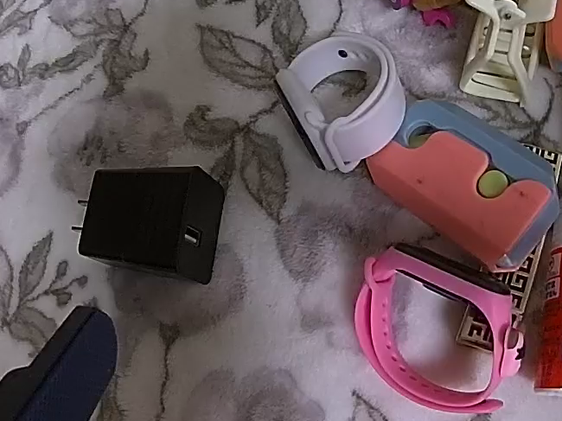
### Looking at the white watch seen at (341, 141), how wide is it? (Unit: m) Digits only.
0.043

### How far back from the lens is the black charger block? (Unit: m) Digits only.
0.192

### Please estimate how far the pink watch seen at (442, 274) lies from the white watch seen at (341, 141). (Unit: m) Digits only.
0.059

